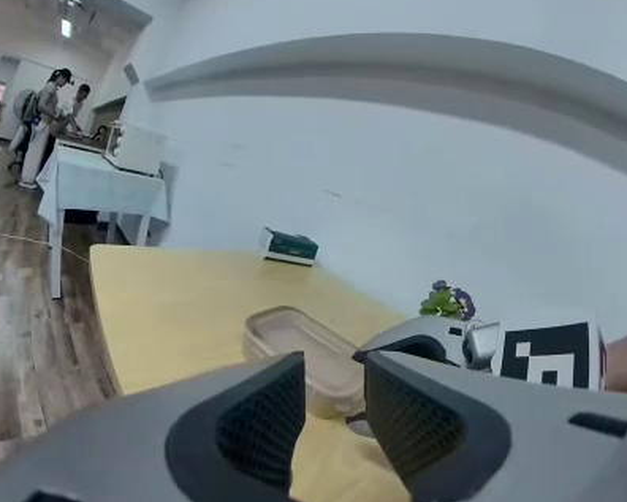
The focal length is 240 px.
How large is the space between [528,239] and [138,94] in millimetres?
2998

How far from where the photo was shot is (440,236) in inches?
23.52

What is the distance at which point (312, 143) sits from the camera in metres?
0.824

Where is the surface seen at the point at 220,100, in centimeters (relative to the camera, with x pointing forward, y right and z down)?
(116.2, -53.2, -83.3)

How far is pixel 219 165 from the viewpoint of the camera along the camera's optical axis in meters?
1.124

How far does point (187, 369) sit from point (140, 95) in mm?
2717

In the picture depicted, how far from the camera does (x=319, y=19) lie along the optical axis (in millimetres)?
633

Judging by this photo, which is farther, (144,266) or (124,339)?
(144,266)

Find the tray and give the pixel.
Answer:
(307,352)

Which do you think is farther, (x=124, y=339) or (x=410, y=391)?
(x=124, y=339)

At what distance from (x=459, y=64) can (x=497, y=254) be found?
56.2 cm

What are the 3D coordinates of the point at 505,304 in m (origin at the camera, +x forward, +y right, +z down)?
(0.502, 0.492, 0.146)

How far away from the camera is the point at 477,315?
541 mm

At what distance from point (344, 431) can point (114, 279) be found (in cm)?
38.5

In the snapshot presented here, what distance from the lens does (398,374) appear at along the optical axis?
0.256ft

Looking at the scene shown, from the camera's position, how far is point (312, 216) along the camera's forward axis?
0.818 m

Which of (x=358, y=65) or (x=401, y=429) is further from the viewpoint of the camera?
(x=358, y=65)

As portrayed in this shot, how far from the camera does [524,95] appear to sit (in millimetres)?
444
